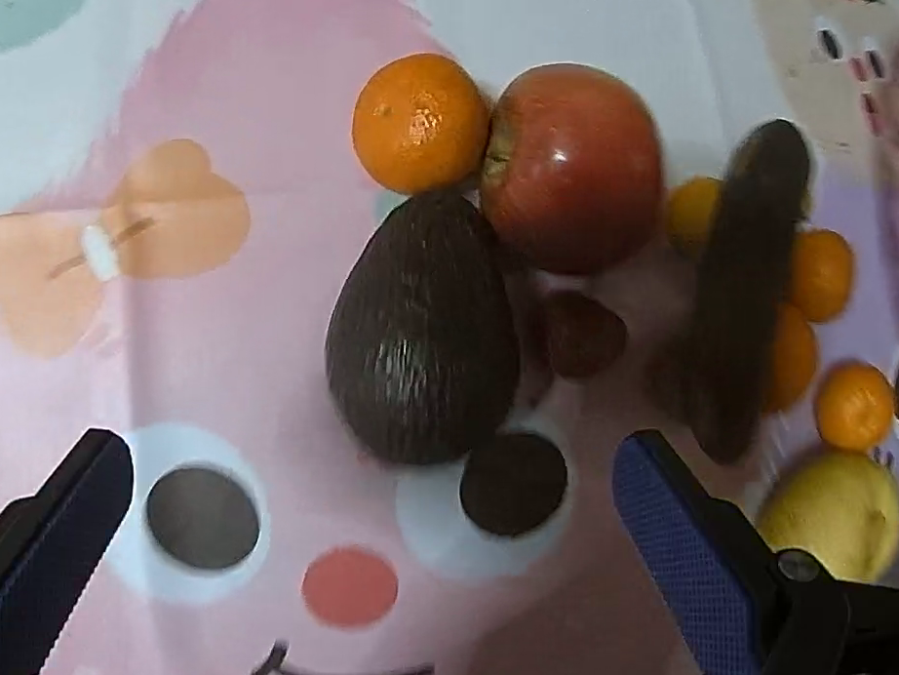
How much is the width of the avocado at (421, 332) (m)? 0.053 m
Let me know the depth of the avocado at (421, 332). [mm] 155 mm
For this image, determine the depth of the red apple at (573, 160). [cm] 15.5 cm
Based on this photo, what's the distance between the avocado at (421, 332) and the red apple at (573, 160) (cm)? 6.2 cm
